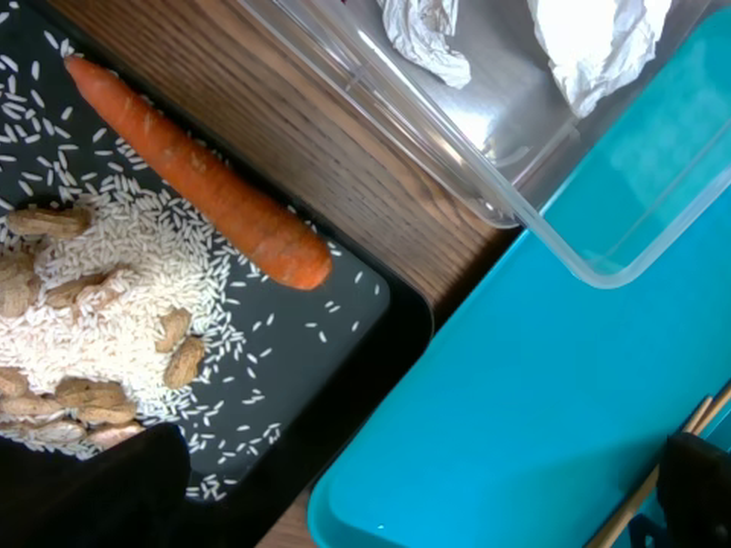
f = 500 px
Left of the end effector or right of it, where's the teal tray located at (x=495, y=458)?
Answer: right
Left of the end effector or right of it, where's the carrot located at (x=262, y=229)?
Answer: left
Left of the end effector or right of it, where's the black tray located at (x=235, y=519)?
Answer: left
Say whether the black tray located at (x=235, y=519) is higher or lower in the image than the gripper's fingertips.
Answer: lower
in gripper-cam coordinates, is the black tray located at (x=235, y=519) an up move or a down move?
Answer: down
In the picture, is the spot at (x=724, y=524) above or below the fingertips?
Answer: below
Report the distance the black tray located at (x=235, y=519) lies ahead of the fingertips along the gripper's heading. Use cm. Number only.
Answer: 11.3
